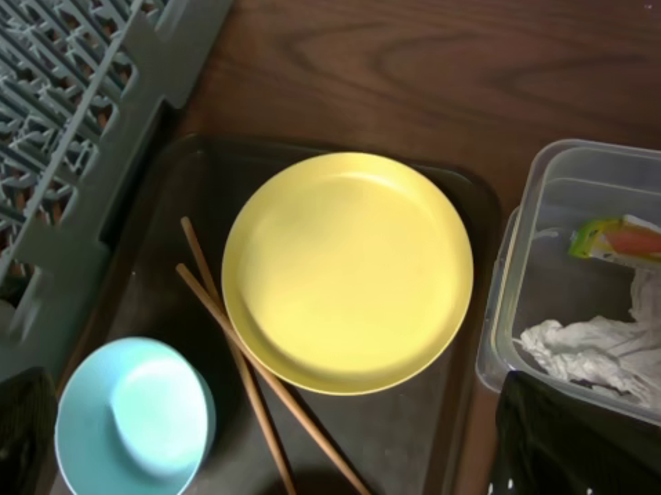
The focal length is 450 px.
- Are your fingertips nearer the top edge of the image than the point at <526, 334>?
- No.
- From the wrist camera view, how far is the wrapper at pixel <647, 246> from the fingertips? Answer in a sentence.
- The wrapper at pixel <647, 246> sits 12.1 in from the gripper's fingertips.
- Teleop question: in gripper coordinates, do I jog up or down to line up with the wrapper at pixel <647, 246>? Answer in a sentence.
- To aim directly at the wrapper at pixel <647, 246>, the end effector must shift, in its own frame, down.
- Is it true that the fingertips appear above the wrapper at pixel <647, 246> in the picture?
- No.
